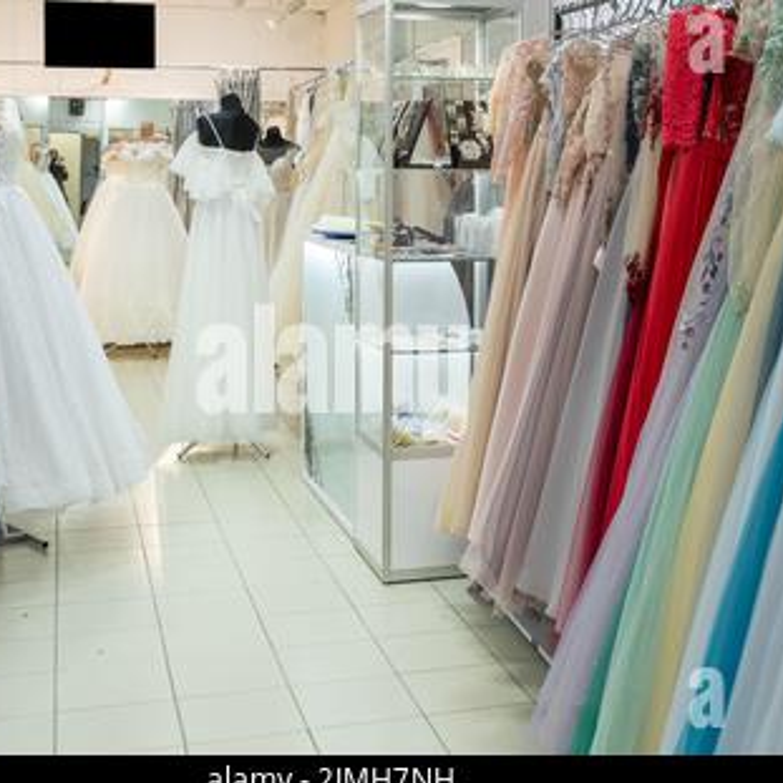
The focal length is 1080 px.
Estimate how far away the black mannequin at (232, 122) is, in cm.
518.8
